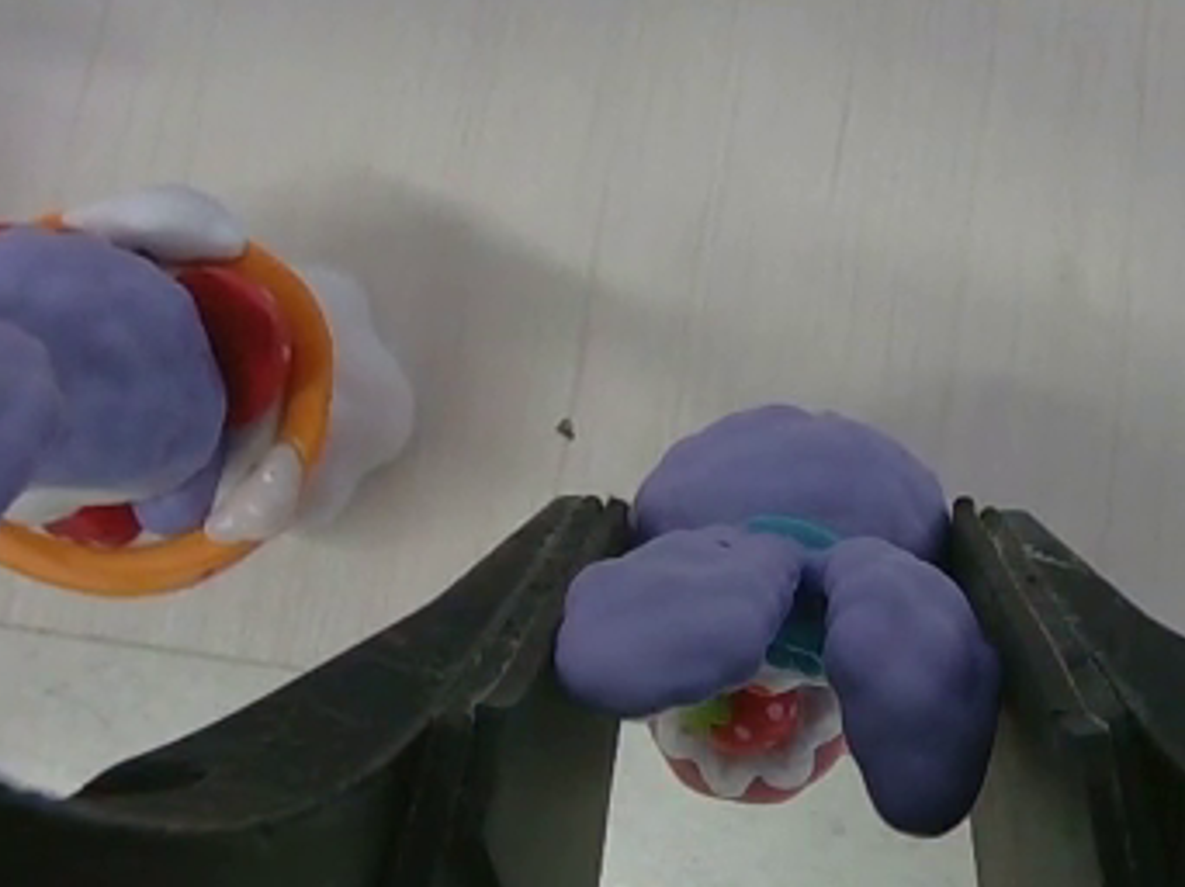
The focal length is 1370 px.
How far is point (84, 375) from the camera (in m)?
0.13
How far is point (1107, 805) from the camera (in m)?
0.07
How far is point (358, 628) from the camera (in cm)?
19.6
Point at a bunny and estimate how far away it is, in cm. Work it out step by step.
Pixel: (739, 639)
Opposite edges: (587, 570), (989, 646)
Apparent size = sqrt((989 - 587)**2 + (646 - 570)**2) = 409 px
Physical size ~ 3.3 cm
Depth = focal length * physical size / apparent size = 1370 * 3.3 / 409 = 11.1 cm
